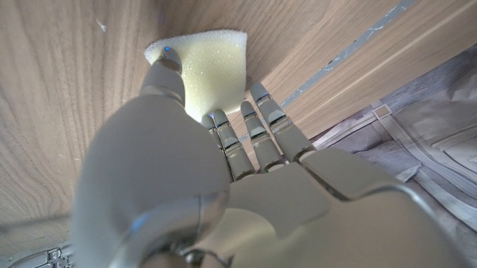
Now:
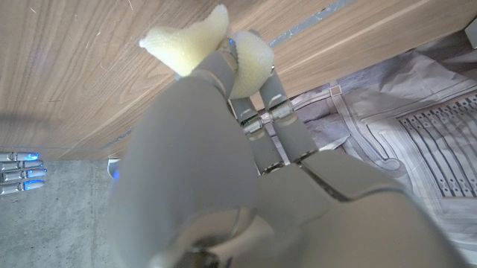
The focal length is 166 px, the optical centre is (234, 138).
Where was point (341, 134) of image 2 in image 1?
[407, 164]
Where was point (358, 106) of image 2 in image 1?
[421, 126]
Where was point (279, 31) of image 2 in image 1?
[287, 94]
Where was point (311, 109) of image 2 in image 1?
[356, 139]
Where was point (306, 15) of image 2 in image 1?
[312, 73]
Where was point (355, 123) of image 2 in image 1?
[425, 151]
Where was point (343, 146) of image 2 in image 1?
[415, 179]
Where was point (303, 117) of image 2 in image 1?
[348, 149]
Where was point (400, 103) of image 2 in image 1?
out of view
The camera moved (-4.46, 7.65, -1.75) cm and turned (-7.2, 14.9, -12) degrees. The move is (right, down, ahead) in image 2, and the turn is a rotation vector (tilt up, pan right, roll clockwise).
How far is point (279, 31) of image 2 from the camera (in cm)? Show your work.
Match in image 1: (287, 94)
Lens distortion: small, but non-square pixels can throw off triangulation
Depth by eye ≈ 26.1 cm
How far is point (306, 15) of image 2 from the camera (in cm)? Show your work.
Match in image 1: (312, 73)
Lens distortion: small, but non-square pixels can throw off triangulation
Depth by eye ≈ 24.0 cm
